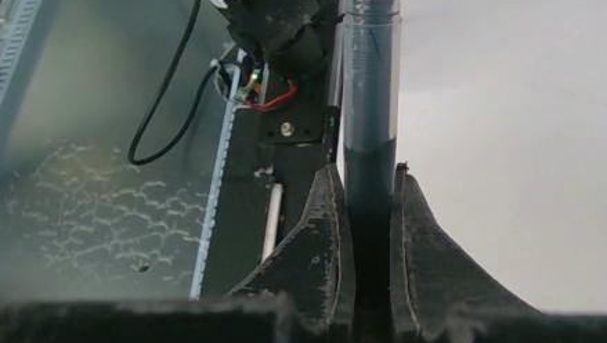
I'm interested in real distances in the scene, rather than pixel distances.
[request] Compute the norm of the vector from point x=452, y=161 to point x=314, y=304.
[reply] approx. 50.1 centimetres
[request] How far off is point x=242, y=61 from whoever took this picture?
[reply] approx. 69.7 centimetres
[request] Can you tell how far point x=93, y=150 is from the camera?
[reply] approx. 72.4 centimetres
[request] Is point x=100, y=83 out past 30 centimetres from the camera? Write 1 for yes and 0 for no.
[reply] 1
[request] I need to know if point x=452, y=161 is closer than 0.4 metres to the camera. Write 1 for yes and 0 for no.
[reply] 0
